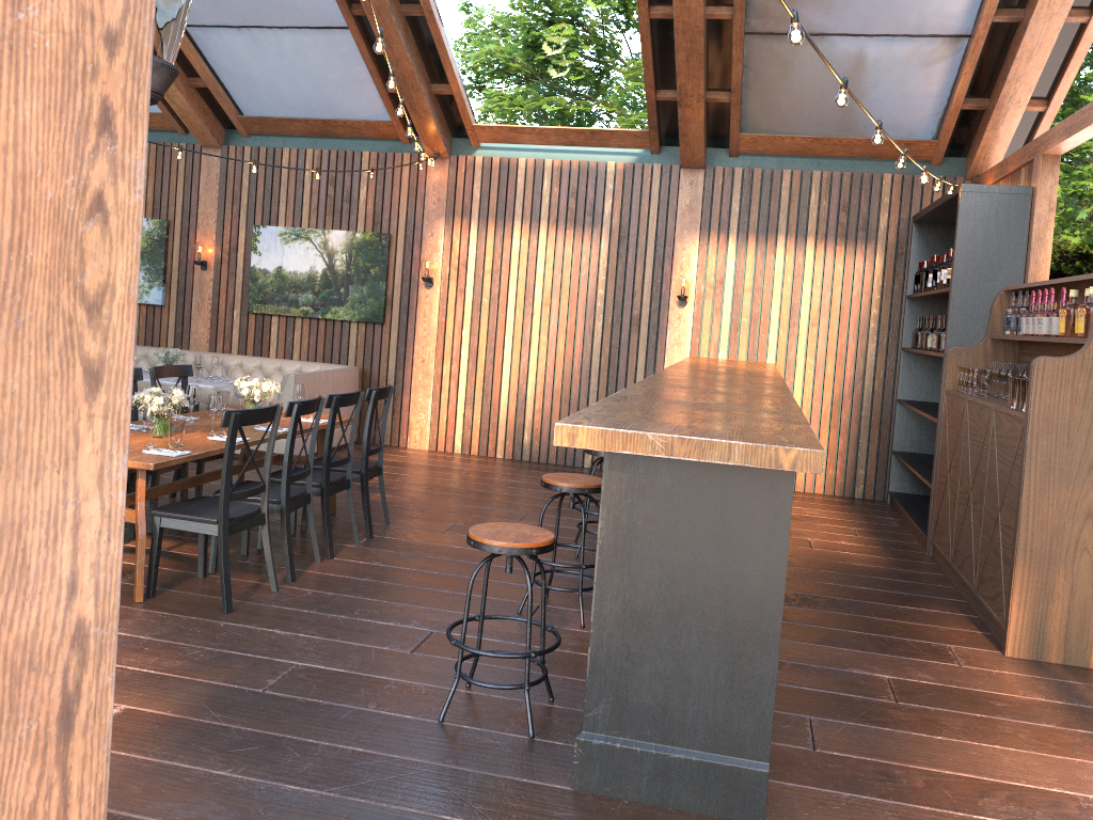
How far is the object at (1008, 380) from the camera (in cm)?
679.9
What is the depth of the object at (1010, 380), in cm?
638.3
